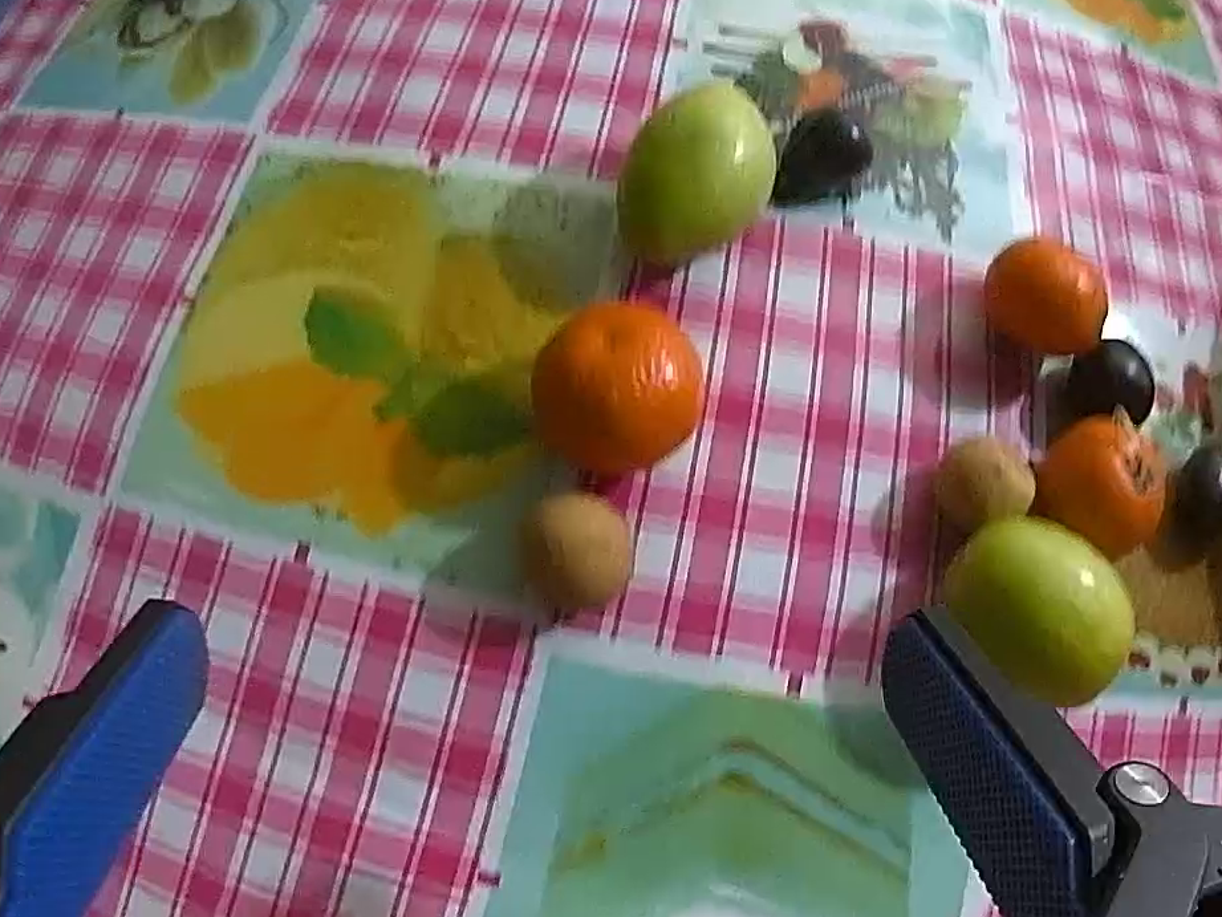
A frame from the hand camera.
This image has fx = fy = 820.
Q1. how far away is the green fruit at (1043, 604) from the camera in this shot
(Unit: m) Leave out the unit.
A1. 0.147

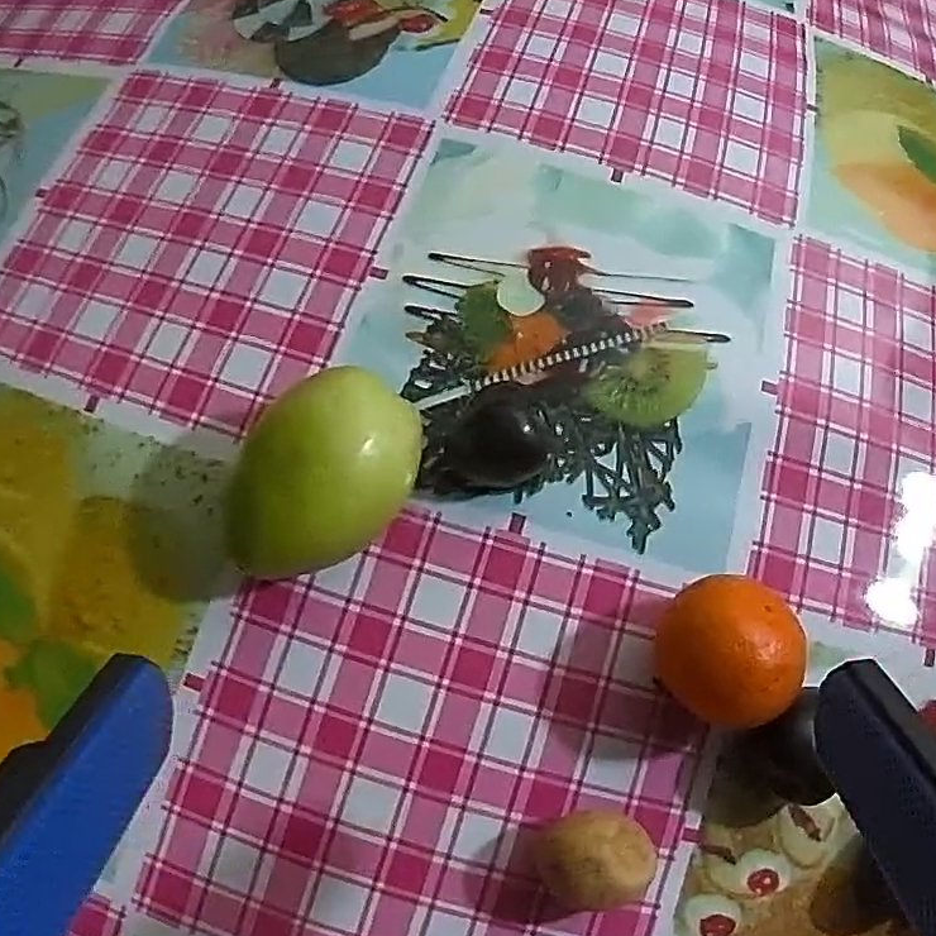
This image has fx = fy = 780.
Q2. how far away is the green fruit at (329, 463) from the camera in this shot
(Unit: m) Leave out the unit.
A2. 0.165

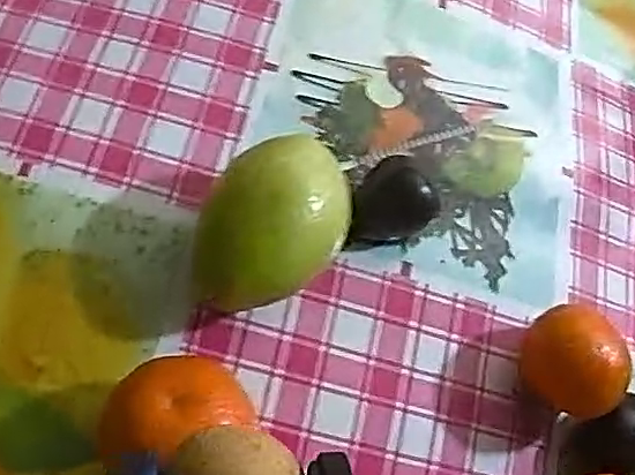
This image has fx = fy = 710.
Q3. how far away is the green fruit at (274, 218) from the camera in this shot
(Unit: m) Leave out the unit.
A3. 0.183

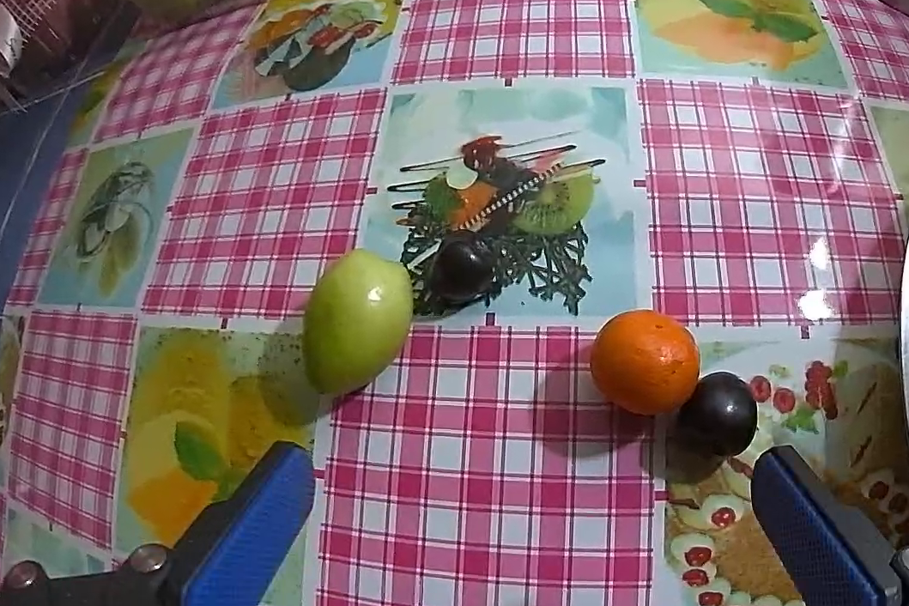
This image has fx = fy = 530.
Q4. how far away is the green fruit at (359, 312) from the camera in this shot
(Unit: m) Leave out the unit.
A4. 0.172

